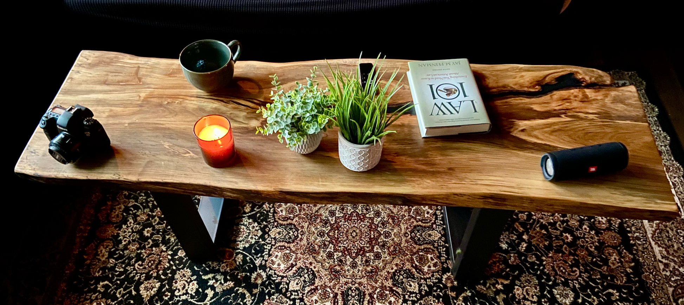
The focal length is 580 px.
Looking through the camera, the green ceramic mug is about 1.35 metres away.
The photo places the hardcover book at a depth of 1.27 metres.
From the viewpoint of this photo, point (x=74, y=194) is 1.67 metres away.
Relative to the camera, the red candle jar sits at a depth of 1.13 metres.
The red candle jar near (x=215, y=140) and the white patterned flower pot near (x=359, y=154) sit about 0.28 metres from each other.
